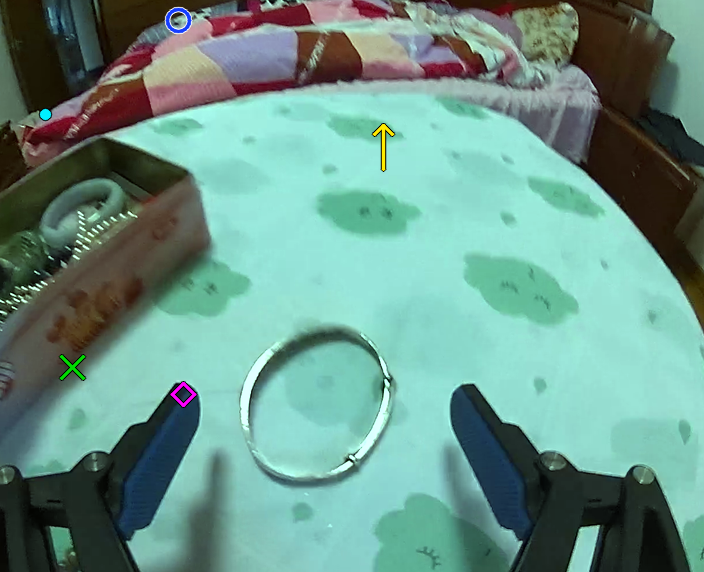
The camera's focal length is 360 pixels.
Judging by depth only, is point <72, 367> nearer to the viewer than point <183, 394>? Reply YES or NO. NO
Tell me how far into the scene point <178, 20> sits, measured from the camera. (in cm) 134.7 cm
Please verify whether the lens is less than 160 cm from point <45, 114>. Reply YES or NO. NO
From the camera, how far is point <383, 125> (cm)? 30.7 cm
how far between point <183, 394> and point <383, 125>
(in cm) 28.9 cm
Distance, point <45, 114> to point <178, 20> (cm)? 210.5 cm
